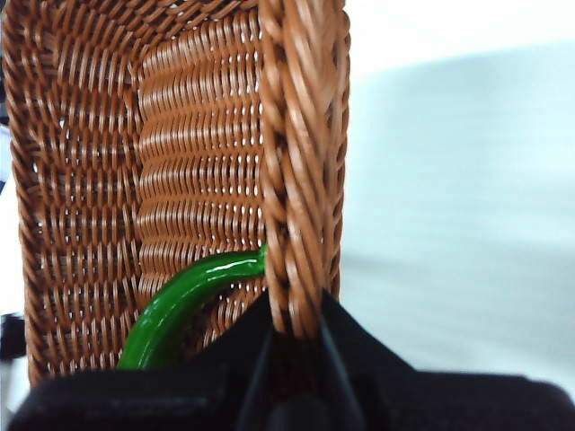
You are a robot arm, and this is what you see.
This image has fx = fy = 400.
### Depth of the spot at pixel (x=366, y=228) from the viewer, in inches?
13.7 in

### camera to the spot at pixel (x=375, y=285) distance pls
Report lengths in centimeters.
32.7 cm

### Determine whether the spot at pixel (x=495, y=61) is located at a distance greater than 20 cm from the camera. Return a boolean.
true

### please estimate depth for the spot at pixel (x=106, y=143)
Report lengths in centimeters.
23.8 cm

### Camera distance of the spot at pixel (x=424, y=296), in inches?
11.9 in

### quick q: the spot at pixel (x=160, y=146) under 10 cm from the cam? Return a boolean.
false

